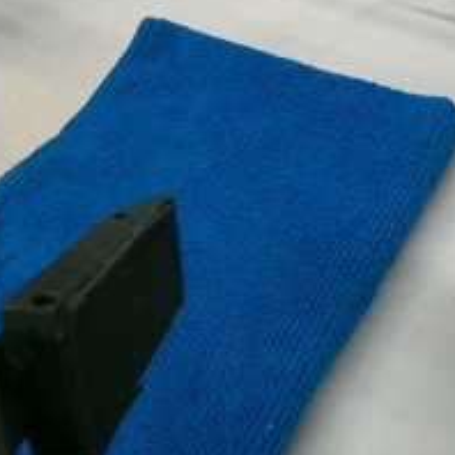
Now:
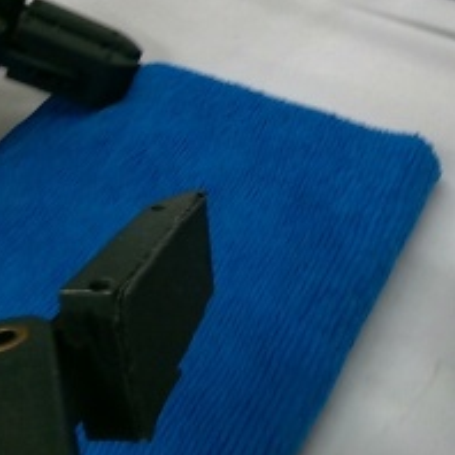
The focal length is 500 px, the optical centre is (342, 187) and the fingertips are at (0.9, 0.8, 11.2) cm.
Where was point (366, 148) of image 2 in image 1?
[402, 108]
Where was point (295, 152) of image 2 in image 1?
[343, 113]
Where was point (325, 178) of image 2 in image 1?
[368, 133]
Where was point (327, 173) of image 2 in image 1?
[370, 129]
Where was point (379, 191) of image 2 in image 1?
[414, 144]
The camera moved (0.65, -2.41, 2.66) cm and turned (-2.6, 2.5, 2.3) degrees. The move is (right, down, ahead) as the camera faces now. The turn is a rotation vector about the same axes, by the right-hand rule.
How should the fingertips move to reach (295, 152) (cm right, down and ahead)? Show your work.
In image 1: (343, 113)
Lens distortion: small
With the camera's turn undone = (343, 113) rotated by (2.6, -2.5, -2.3) degrees = (318, 90)
Parallax in y = 90 − 152 = -62 px
Pixels from centre = 90 − 187 = -97 px
Depth = (focal length × move down − pixels from centre × move ahead) ÷ parallax = (500 × (-2.41) − (-97) × 2.66) ÷ (-62) = (-1205 − (-258.02)) ÷ (-62) = -946.98 ÷ (-62) = 15.3 cm
Right of the camera = (x − centre x) × depth ÷ focal length = (295 − 342) × 15.3 ÷ 500 = -1.4 cm
Down from the camera = (y − centre y) × depth ÷ focal length = (152 − 187) × 15.3 ÷ 500 = -1.1 cm
From the fingertips = (right, down, depth) − fingertips = (-1.4, -1.1, 15.3) − (0.9, 0.8, 11.2) = (-2.3, -1.9, 4.1) cm
Would closing now pinch that exact spot? no
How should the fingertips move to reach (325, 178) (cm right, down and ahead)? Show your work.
In image 1: (368, 133)
Lens distortion: small
With the camera's turn undone = (368, 133) rotated by (2.6, -2.5, -2.3) degrees = (344, 109)
Parallax in y = 109 − 178 = -69 px
Pixels from centre = 109 − 187 = -78 px
Depth = (focal length × move down − pixels from centre × move ahead) ÷ parallax = (500 × (-2.41) − (-78) × 2.66) ÷ (-69) = (-1205 − (-207.48)) ÷ (-69) = -997.52 ÷ (-69) = 14.5 cm
Right of the camera = (x − centre x) × depth ÷ focal length = (325 − 342) × 14.5 ÷ 500 = -0.5 cm
Down from the camera = (y − centre y) × depth ÷ focal length = (178 − 187) × 14.5 ÷ 500 = -0.3 cm
From the fingertips = (right, down, depth) − fingertips = (-0.5, -0.3, 14.5) − (0.9, 0.8, 11.2) = (-1.4, -1.1, 3.3) cm
Would closing now pinch that exact spot? no
